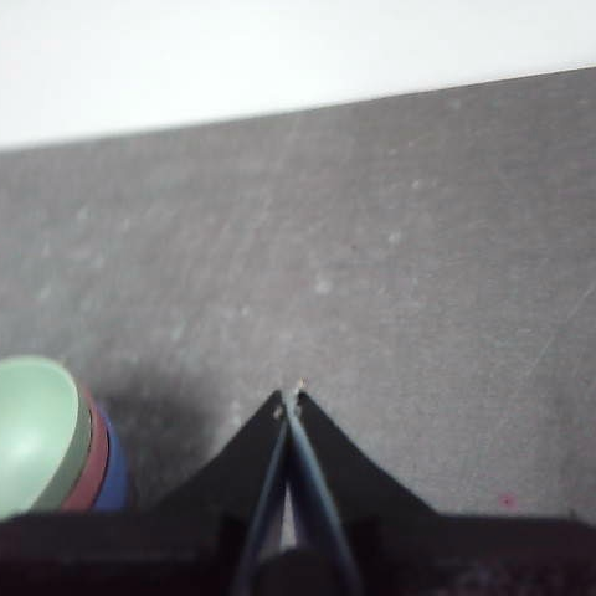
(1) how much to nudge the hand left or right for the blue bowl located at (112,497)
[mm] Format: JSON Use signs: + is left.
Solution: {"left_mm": 113}
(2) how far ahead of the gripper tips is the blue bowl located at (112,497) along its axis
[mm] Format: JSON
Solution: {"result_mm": 173}
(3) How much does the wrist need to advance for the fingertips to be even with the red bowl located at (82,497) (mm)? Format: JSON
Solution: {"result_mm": 150}
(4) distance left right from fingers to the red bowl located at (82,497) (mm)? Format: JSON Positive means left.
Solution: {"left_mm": 121}
